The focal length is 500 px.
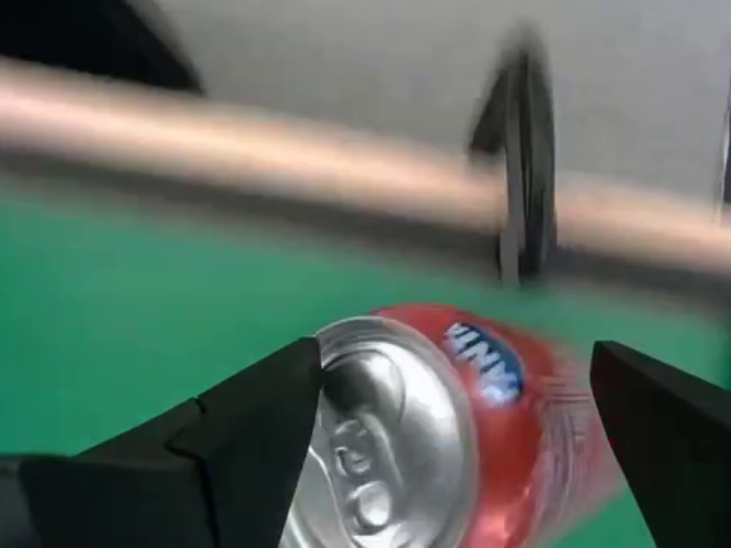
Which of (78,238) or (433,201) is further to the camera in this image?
(78,238)

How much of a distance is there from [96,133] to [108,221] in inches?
1.44

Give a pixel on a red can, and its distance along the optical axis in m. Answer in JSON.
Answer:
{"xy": [430, 434], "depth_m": 0.121}

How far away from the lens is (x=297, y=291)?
8.48 inches

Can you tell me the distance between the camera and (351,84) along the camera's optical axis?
0.243 m

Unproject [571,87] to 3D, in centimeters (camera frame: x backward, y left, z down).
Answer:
(-23.8, -10.3, -9.3)

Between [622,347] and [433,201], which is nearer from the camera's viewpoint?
[622,347]

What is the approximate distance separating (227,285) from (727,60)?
272 mm

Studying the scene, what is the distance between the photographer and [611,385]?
93mm

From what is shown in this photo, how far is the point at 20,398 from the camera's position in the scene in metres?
0.216

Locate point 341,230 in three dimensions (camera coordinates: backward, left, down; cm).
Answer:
(-21.1, 0.9, -1.8)

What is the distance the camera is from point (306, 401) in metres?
0.097

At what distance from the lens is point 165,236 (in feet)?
0.720

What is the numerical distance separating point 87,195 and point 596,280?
0.723 ft

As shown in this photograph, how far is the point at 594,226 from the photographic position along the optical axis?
0.614 ft

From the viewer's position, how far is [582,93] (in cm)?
23.8

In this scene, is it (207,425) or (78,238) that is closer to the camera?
(207,425)

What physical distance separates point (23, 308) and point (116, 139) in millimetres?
82
